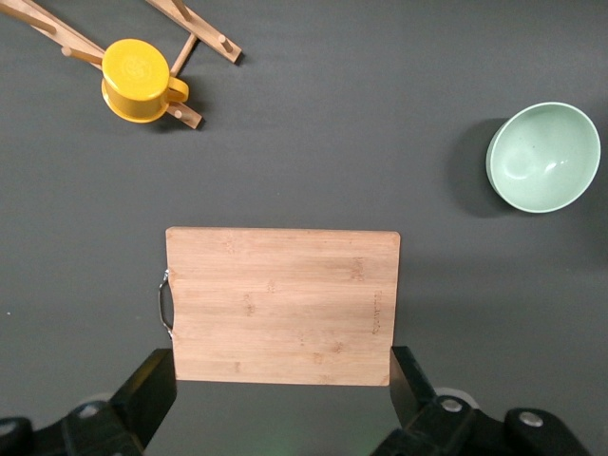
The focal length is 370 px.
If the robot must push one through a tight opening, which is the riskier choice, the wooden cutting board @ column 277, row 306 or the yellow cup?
the wooden cutting board
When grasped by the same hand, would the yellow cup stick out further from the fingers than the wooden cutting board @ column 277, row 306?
no
